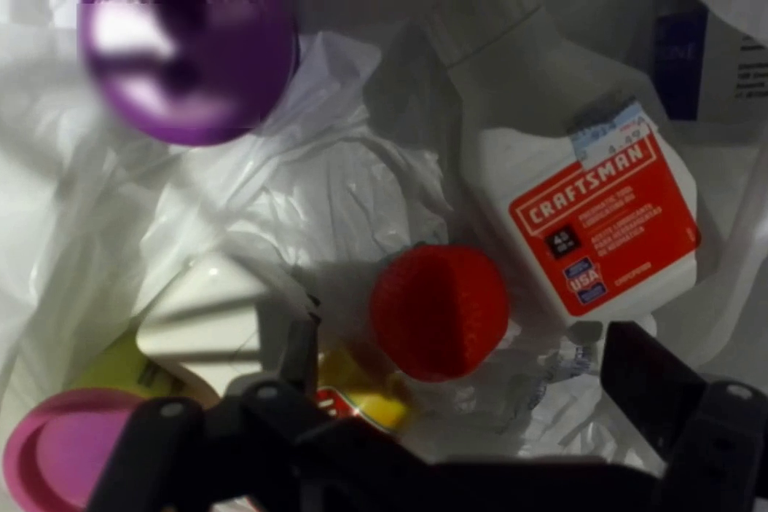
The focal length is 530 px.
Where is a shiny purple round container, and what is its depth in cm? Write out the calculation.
Location: (199, 79)
Edge pixels: (89, 73), (295, 73)
Size in pixels = 295 - 89 = 206 px
Physical size ≈ 4.4 cm
Distance = focal length · physical size / size in pixels = 530 · 4.4 / 206 = 11.3 cm
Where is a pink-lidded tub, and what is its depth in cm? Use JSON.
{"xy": [79, 451], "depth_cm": 15.2}
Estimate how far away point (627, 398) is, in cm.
14.6
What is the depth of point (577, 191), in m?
0.154
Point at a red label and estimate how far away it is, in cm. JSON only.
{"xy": [604, 225], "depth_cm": 15.8}
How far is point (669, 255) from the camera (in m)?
0.161
